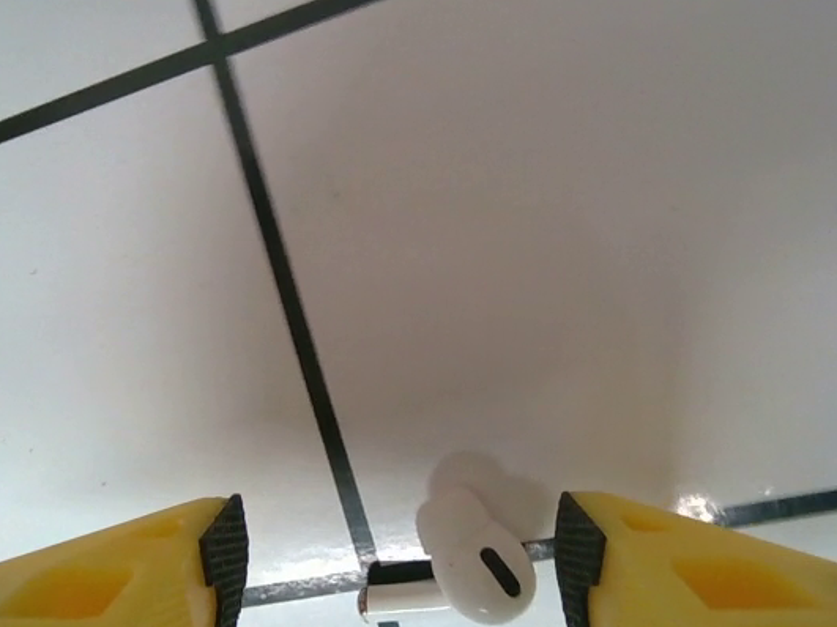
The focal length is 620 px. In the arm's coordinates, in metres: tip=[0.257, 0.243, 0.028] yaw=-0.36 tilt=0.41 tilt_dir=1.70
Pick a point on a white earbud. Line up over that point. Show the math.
White earbud: at (470, 556)
Spot straight below the gripper: (420, 477)
Offset right in the picture ≈ 0.009 m
Offset up in the picture ≈ -0.013 m
Picture right, in the arm's axes = (cos(yaw), sin(yaw)) = (cos(-0.36), sin(-0.36)) = (0.936, -0.352)
Picture up, in the arm's axes = (-sin(yaw), cos(yaw)) = (0.352, 0.936)
Move = offset right * picture right + offset up * picture up = 0.009 * (0.936, -0.352) + (-0.013) * (0.352, 0.936) = (0.004, -0.015) m
Goal = tip + move = (0.257, 0.243) + (0.004, -0.015) = (0.261, 0.228) m
Distance to move = sqrt(0.004^2 + (-0.015)^2) = 0.016 m
Lined up before moving (within 0.02 m)? 0.016 < 0.02, so yes
